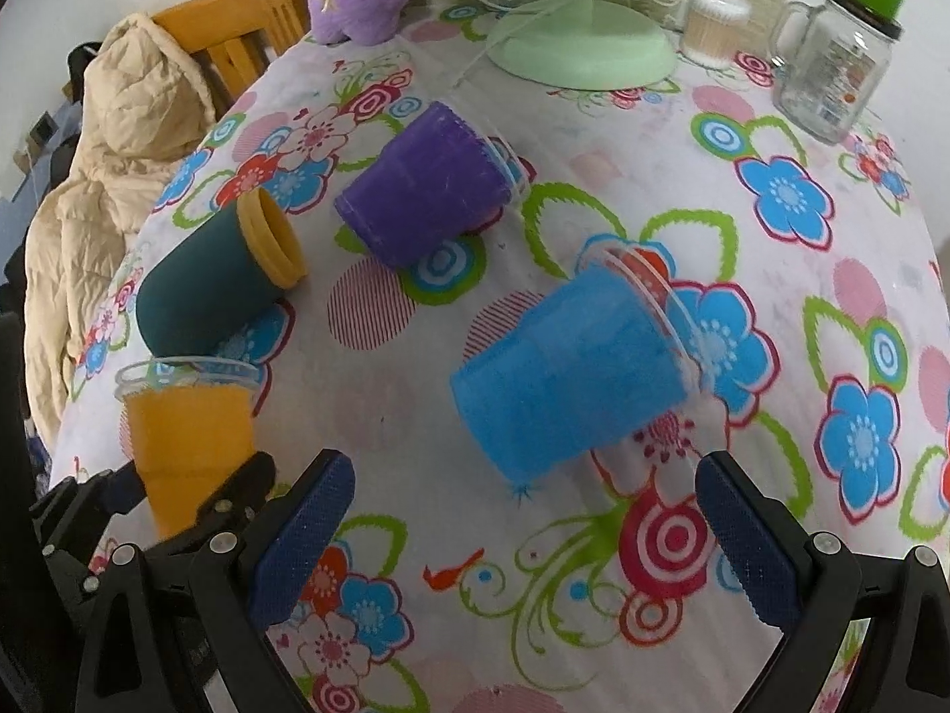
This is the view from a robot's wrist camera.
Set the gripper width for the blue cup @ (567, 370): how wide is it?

7.5 cm

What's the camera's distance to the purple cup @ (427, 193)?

17.5 cm

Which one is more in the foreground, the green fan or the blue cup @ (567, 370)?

The blue cup

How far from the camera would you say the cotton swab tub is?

25.7 cm

